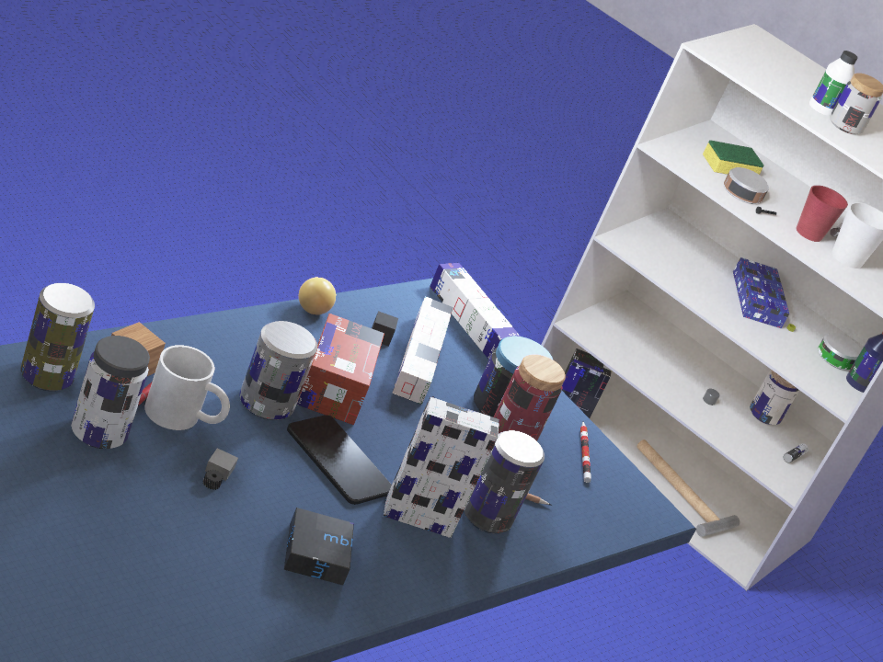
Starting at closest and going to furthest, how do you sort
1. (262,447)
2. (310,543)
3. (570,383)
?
(310,543) < (262,447) < (570,383)

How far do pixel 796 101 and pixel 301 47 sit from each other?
1.957 m

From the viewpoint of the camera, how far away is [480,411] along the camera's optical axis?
7.741ft

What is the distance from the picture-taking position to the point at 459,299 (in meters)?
2.519

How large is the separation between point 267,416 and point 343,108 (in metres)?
2.582

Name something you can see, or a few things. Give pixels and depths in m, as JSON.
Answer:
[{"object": "can", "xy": [57, 336], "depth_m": 2.041}, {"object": "cube", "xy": [385, 326], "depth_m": 2.398}]

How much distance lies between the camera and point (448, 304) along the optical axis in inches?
100.06

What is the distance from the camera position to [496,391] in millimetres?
2328

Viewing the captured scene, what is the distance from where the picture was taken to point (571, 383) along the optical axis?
147.18 inches

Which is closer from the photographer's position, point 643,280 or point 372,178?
point 643,280

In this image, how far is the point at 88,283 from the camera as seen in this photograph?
3638mm

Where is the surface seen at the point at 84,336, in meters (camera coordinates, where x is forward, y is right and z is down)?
(2.067, -0.430, 0.007)

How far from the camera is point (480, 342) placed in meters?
2.485

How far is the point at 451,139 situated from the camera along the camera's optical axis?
4.732m

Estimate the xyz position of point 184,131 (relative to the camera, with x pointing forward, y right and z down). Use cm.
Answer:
(428.0, -64.1, -49.9)

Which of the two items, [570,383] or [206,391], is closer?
[206,391]

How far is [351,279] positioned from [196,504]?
2.006 metres

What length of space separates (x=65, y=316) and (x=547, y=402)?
2.075 ft
